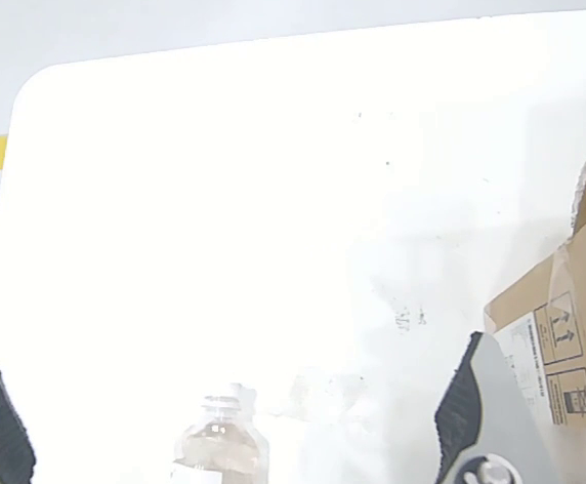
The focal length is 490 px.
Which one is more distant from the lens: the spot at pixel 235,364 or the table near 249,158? table near 249,158
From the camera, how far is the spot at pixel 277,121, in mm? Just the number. 488
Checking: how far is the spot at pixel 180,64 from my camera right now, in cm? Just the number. 52.1
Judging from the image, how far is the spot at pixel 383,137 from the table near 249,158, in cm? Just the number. 12.2
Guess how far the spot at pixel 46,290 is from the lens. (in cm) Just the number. 44.8
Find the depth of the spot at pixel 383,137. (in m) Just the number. 0.472
